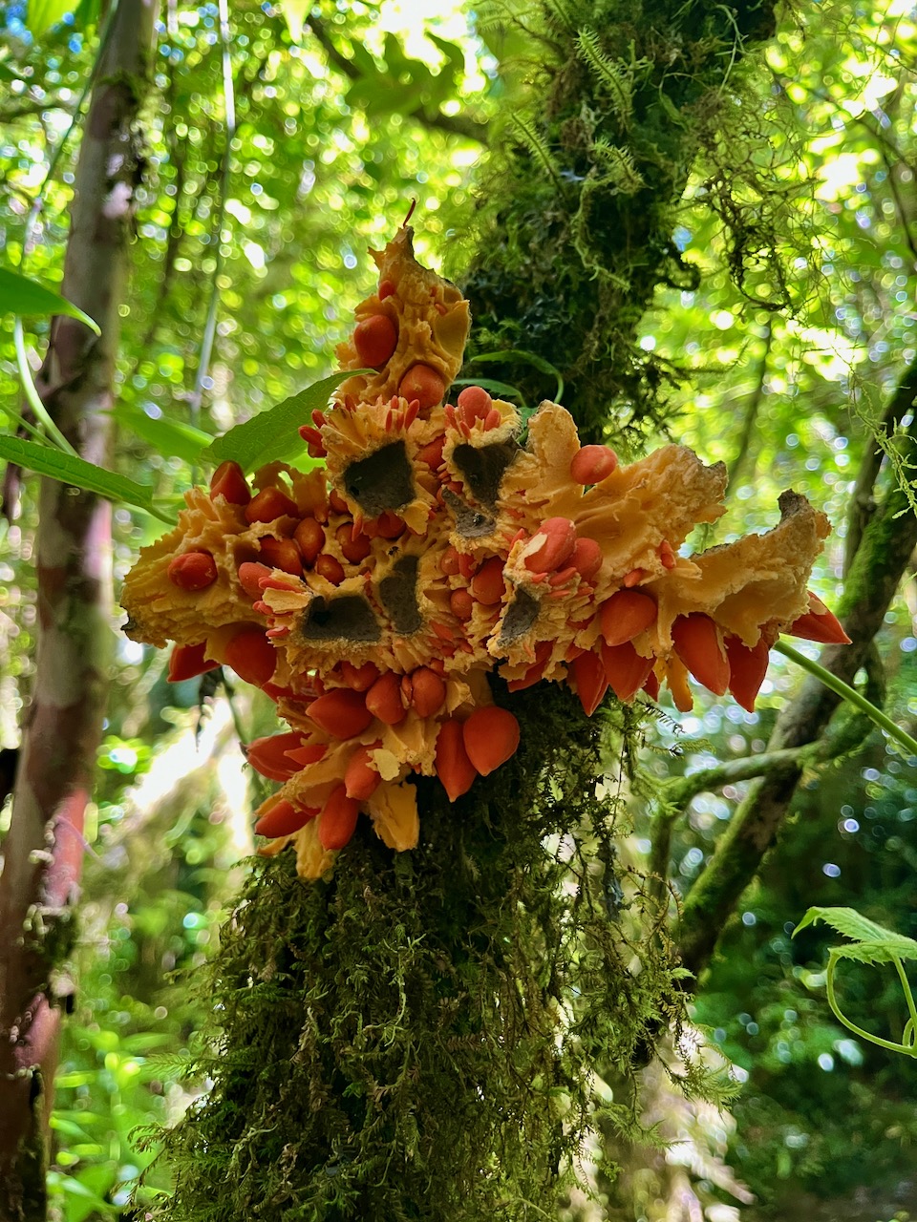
Which is closer to where the photo was taken from, the orange fruit cluster seen at (451,579) or the fern frond seen at (607,73)? Tell me briefly. The orange fruit cluster, it seems.
How much distance separates the camera from the orange seed pod seen at (454,760) in mm? Tell me briefly. I'd estimate 199 mm.
Using depth, how far is the orange fruit cluster seen at (451,579) from the orange seed pod seen at (454,760) in mm? Tell me briefly. It's about 35 mm.
More than 300 mm between the camera and the elongated green leaf seen at (274,427)? (yes/no) no
The spot at (443,641) closer than 400 mm to the lens? (yes/no) yes
Depth to the red-orange seed seen at (702,650), please. Report lengths in mm. Tell me briefly. Approximately 177 mm.
